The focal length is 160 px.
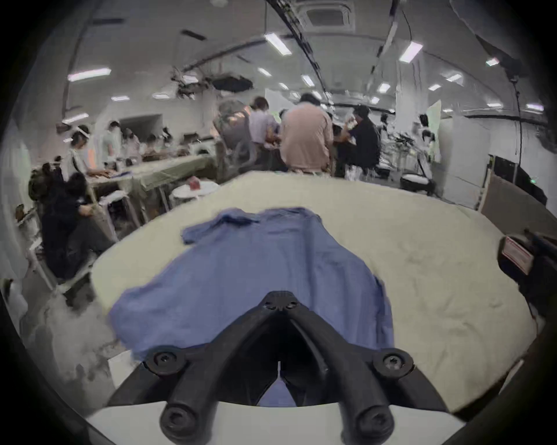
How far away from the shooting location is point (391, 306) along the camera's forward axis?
0.775ft

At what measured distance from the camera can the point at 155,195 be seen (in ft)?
4.263

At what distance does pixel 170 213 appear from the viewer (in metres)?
0.598

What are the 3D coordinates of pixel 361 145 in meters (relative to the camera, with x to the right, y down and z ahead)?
(0.970, -0.920, 1.659)

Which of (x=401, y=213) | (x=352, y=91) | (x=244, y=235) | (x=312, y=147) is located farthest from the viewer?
(x=352, y=91)

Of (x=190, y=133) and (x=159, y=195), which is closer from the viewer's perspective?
(x=159, y=195)

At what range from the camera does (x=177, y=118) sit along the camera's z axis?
15.830ft

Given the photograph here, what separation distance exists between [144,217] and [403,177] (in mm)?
3807

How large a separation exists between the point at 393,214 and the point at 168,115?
727.0cm

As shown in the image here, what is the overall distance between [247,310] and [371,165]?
82.60 inches

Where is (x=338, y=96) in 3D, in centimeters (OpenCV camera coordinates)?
(274.5, -588.3, 586.2)

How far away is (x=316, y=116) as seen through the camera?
1.167 m

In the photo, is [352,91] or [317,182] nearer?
[317,182]

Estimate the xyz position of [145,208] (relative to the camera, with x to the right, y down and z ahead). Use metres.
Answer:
(-1.215, -0.131, 1.185)

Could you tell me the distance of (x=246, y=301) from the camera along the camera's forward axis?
26.3 cm

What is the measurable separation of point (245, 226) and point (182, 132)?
7.012 meters

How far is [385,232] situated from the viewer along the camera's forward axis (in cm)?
45.7

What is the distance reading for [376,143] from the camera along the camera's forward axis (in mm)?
1574

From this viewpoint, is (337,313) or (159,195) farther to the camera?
(159,195)

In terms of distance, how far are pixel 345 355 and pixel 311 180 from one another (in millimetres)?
1007

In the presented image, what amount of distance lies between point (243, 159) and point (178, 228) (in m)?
1.254

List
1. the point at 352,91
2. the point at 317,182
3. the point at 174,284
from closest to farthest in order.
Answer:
the point at 174,284
the point at 317,182
the point at 352,91

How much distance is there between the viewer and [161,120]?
13.788 ft
